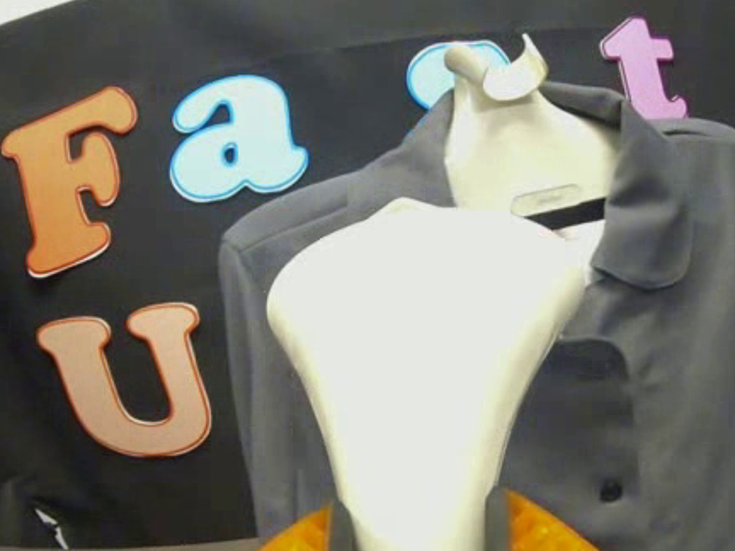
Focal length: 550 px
[INFO] nearest to cam (the spot at (87, 94)|the mannequin at (512, 140)): the mannequin at (512, 140)
[INFO] the spot at (56, 237) depth: 88.5 centimetres
[INFO] the mannequin at (512, 140) → the spot at (460, 50) length: 8.3 centimetres
[INFO] the grey shirt at (725, 371) camera distance: 30.5 centimetres
[INFO] depth of the spot at (460, 50): 34.0 centimetres
[INFO] depth at the spot at (710, 60): 100.8 centimetres
[INFO] the spot at (87, 94) ↔ the grey shirt at (725, 371) distance: 105.8 centimetres
